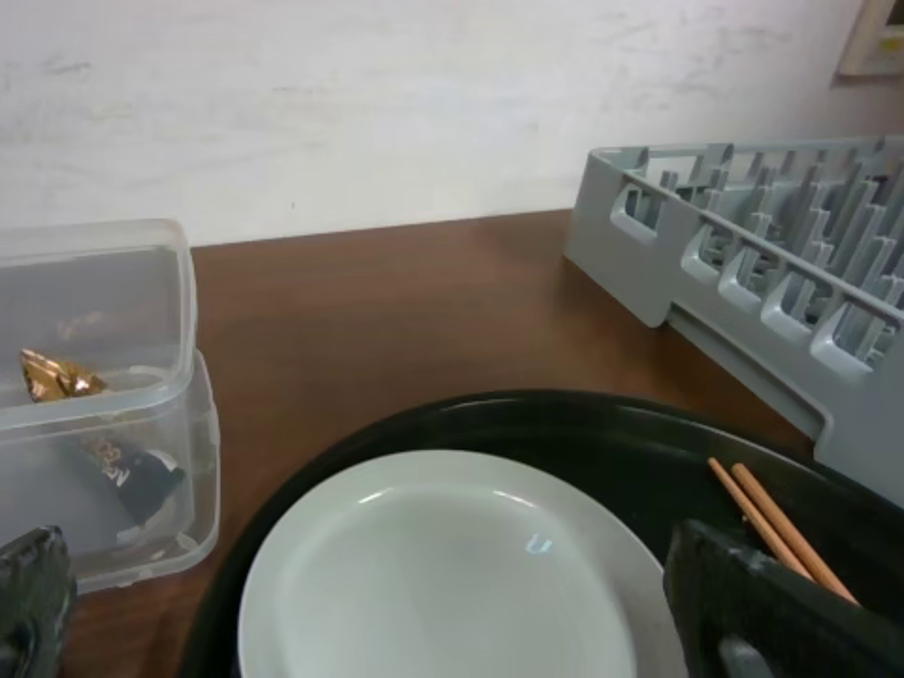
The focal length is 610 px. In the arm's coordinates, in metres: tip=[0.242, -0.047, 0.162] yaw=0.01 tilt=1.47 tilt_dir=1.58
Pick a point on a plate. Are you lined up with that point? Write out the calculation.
Plate: pixel (445, 567)
Spot straight below the gripper: below the image
Offset right in the image ≈ 0.039 m
Offset up in the image ≈ 0.130 m
Image right, in the arm's axes = (cos(yaw), sin(yaw)) = (cos(0.01), sin(0.01)) = (1.000, 0.010)
Image up, in the arm's axes = (-sin(yaw), cos(yaw)) = (-0.010, 1.000)
Move = offset right × image right + offset up × image up = 0.039 × (1.000, 0.010) + 0.130 × (-0.010, 1.000) = (0.038, 0.130) m
New position = tip + move = (0.242, -0.047) + (0.038, 0.130) = (0.280, 0.083) m
Distance to move = √(0.038² + 0.130²) = 0.135 m
Lined up (within 0.02 m)? 0.135 ≥ 0.02, so no
